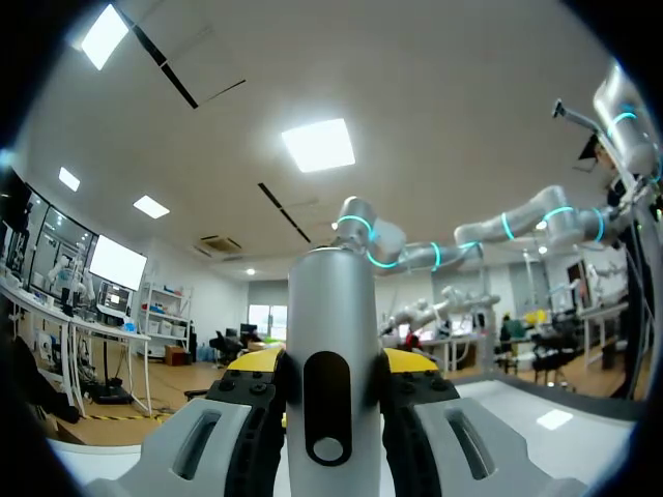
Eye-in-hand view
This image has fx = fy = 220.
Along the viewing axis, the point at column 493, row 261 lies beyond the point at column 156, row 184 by 6.7 ft.
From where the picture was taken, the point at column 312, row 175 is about 7.9 ft away.
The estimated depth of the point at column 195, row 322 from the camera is 13.7 ft.
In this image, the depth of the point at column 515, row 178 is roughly 6.8 ft.
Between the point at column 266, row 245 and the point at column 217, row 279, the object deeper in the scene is the point at column 217, row 279.
